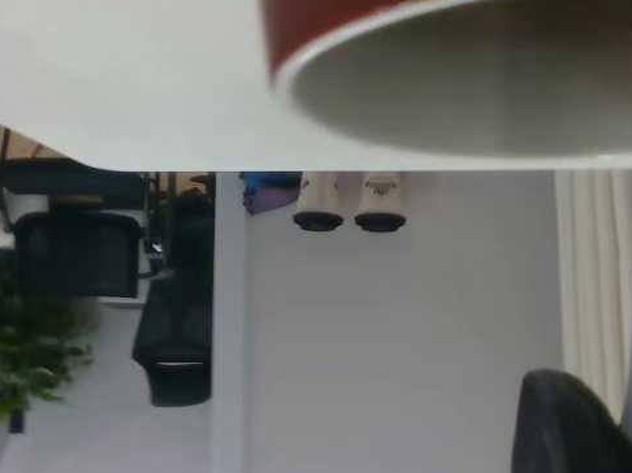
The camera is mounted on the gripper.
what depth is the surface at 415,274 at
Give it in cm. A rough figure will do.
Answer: ~143 cm.
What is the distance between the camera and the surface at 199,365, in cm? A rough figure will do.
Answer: ~348 cm.
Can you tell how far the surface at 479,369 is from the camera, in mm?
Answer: ~1397 mm.
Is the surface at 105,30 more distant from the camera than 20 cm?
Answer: Yes.
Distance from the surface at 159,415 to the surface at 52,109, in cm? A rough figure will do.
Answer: ~523 cm.
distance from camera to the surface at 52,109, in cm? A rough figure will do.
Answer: ~46 cm.
